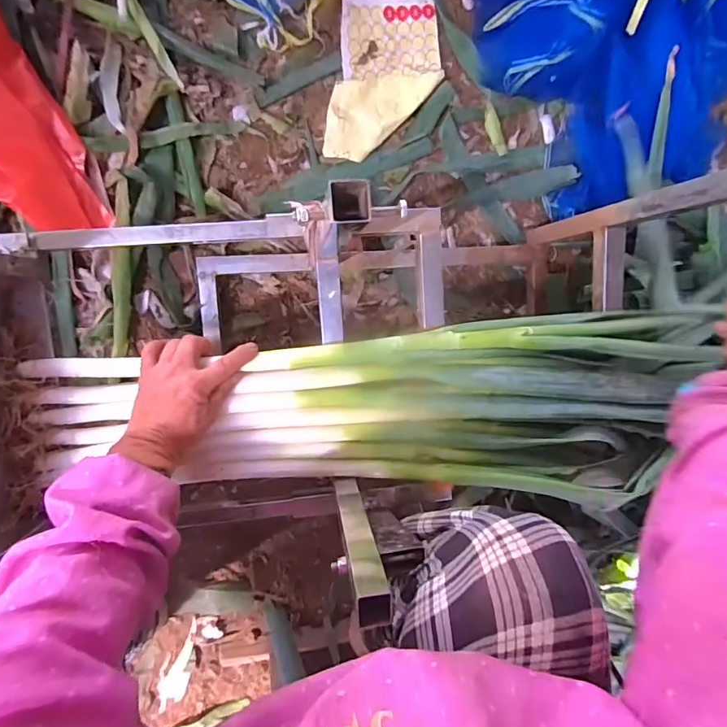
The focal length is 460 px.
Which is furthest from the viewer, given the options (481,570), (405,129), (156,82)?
(405,129)

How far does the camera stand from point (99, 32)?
27.25 inches

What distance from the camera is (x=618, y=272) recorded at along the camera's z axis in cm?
55.9

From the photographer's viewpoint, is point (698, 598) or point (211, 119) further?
point (211, 119)

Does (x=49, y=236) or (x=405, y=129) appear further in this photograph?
(x=405, y=129)

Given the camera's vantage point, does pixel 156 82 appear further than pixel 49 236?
Yes

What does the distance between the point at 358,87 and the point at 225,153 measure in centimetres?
23.1

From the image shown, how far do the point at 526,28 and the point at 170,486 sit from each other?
0.816 meters

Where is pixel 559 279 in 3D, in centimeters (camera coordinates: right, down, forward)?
(30.4, -13.0, 71.7)

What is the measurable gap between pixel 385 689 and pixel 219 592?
0.536 m

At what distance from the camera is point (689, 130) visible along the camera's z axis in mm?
715

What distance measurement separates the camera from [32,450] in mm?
473

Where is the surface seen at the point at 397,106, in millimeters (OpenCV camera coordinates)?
(53, -402, 724)

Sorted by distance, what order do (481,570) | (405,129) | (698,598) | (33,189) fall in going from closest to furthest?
(698,598)
(481,570)
(33,189)
(405,129)

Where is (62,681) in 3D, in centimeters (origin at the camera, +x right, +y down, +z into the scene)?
(-18.2, 19.2, 27.6)

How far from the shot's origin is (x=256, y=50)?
70.8 cm

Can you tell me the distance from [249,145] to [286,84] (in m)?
0.116

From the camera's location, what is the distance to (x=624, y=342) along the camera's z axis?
0.500 meters

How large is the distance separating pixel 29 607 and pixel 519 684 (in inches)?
12.29

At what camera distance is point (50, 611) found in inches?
11.94

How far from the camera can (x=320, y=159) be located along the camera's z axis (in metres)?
0.726

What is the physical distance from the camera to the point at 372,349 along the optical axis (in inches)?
20.07

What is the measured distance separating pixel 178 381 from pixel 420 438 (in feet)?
0.874
